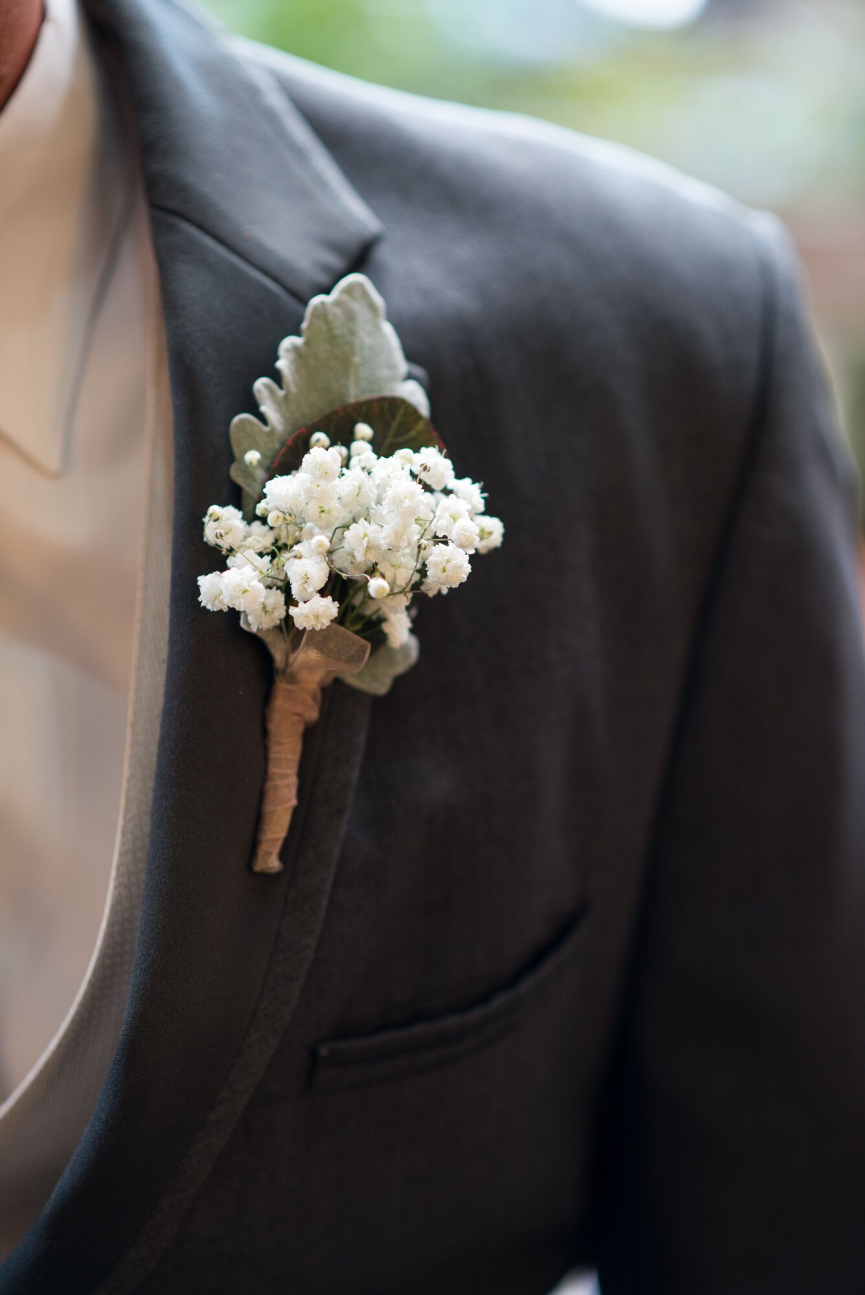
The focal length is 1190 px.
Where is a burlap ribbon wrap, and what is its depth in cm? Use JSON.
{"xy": [291, 726], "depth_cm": 25.4}
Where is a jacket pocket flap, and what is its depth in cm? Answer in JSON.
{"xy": [447, 1027], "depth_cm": 30.1}
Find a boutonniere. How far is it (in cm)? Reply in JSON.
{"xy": [338, 523], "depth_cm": 21.7}
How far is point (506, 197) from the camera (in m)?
0.317
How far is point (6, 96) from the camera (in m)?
0.270
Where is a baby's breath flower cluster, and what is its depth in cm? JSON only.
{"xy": [348, 539], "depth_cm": 21.1}
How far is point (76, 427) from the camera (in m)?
0.298
